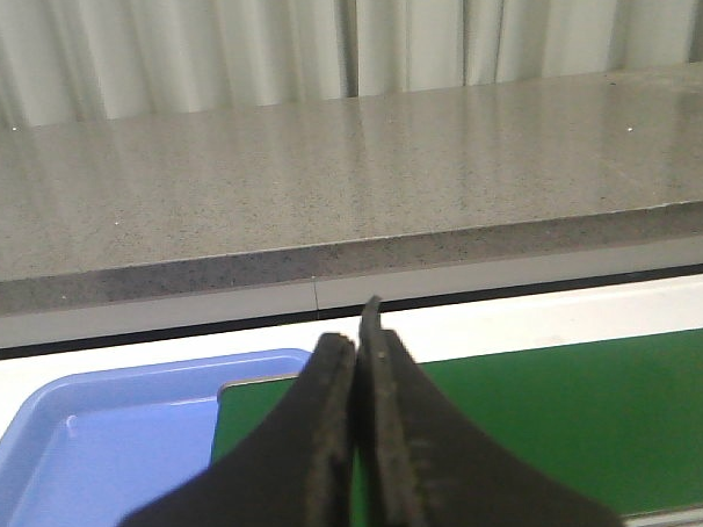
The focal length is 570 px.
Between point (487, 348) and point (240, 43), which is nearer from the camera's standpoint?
point (487, 348)

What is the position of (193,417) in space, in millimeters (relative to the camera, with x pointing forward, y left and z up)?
(518, 141, -137)

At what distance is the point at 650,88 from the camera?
102.0cm

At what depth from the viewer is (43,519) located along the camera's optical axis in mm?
438

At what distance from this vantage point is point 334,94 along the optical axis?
116.5cm

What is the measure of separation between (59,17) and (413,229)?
0.887 meters

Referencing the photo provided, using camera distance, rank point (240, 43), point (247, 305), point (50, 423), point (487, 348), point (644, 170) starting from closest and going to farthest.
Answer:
point (50, 423) < point (487, 348) < point (247, 305) < point (644, 170) < point (240, 43)

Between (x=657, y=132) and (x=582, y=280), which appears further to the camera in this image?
(x=657, y=132)

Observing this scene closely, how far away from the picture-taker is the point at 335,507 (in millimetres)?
73

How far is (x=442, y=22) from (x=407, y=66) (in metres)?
0.108

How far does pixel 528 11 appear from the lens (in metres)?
1.127

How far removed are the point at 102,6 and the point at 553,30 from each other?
2.944 ft

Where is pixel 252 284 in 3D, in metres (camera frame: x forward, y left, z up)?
(0.609, 0.106, -0.023)

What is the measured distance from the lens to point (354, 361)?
11.3 cm

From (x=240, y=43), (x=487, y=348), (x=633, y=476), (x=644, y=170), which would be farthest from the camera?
(x=240, y=43)

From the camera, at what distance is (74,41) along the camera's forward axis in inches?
42.90

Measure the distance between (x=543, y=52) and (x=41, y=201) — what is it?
0.999 meters

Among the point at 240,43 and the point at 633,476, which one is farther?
the point at 240,43

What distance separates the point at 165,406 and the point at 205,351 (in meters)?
0.084

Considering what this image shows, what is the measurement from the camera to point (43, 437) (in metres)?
0.501

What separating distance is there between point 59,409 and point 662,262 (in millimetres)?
631

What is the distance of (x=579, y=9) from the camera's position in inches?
45.06

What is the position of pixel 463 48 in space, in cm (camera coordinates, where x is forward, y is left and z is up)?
(114.6, -22.9, 44.0)
